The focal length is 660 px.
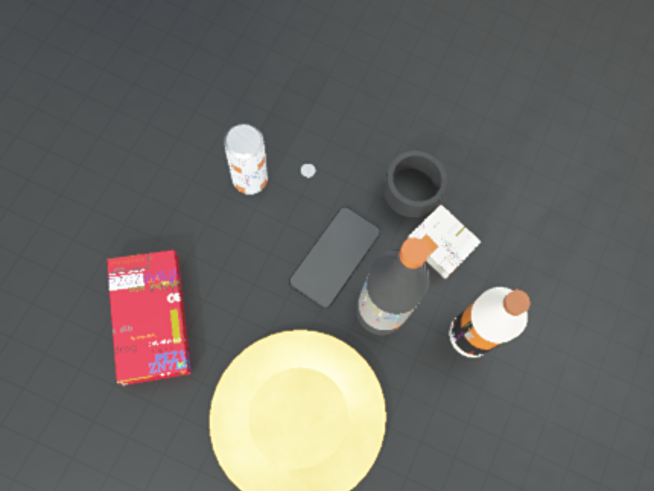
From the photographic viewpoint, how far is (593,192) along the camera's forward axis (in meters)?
1.063

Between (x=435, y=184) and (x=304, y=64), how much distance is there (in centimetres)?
29.9

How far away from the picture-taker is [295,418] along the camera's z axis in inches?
36.63

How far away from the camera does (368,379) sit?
3.087ft

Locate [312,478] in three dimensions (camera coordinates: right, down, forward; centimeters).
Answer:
(-1.9, 32.0, 90.2)

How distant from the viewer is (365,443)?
915mm

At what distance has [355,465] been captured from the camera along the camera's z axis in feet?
2.970

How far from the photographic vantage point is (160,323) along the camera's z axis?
93.2 cm

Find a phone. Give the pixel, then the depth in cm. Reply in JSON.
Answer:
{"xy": [335, 257], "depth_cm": 100.1}

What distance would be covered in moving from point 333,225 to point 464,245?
0.665ft

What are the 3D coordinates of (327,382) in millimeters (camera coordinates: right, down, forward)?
(3, 197, 948)

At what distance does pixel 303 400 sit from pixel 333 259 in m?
0.214

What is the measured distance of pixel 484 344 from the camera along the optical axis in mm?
872

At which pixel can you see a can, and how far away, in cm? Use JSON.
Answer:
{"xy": [247, 158], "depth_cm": 91.3}

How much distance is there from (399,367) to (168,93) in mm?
565

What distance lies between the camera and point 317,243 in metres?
1.007

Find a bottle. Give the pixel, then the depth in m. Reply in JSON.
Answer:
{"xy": [394, 288], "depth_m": 0.772}
